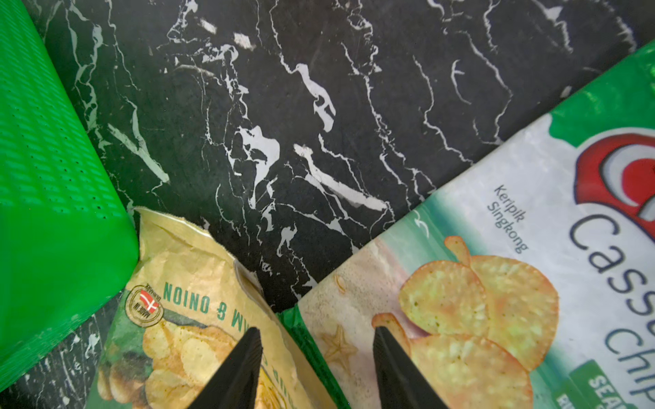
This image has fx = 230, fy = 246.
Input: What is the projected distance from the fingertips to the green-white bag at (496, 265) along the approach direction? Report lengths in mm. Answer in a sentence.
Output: The forward offset of the green-white bag at (496, 265) from the gripper's fingertips along the approach axis is 38 mm.
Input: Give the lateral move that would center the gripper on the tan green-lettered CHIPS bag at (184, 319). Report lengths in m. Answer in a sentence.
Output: In the left-right direction, the tan green-lettered CHIPS bag at (184, 319) is displaced from the claw by 0.090 m left.
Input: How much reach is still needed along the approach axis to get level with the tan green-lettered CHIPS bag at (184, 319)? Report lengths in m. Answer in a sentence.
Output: Depth-wise, along the approach, the tan green-lettered CHIPS bag at (184, 319) lies in front of the fingers by 0.042 m.
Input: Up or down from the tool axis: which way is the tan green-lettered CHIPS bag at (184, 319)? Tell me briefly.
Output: You'd move down.
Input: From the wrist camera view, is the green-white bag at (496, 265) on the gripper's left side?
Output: No
